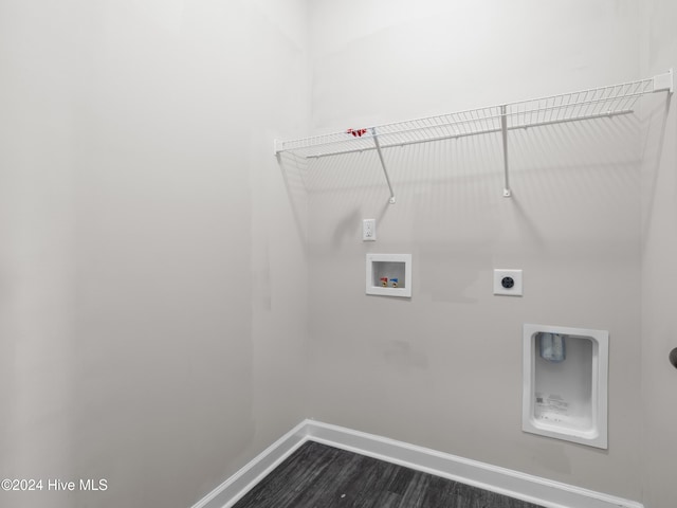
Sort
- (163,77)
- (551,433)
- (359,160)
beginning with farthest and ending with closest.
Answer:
(359,160)
(551,433)
(163,77)

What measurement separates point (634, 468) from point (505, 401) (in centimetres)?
49

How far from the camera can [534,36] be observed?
148 centimetres

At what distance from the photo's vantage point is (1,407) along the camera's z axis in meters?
0.84

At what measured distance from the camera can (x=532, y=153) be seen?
148cm

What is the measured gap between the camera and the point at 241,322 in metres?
1.55

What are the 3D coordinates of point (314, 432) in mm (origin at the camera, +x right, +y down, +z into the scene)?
(-140, 1045, 1989)

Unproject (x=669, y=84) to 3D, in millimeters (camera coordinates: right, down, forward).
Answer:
(1079, -554, 1107)

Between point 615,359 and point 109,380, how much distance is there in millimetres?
1865

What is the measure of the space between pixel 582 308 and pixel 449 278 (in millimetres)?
543

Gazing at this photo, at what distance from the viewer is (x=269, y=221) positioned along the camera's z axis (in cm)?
172

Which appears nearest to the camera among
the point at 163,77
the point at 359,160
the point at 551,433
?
the point at 163,77

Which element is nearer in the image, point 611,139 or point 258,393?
point 611,139

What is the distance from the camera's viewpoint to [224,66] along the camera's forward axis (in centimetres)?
147

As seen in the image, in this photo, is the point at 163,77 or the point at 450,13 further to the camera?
the point at 450,13

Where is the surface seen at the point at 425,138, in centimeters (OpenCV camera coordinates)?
(44, -58, 171)

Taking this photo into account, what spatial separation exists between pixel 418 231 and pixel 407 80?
770mm

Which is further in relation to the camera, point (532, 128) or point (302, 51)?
point (302, 51)

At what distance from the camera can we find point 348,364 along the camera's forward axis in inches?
75.4

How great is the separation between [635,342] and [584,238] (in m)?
0.45

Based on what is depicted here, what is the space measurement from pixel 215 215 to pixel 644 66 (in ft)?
5.79

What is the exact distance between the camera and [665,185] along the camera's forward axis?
1.13m

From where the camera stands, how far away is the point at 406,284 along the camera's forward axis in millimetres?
1742
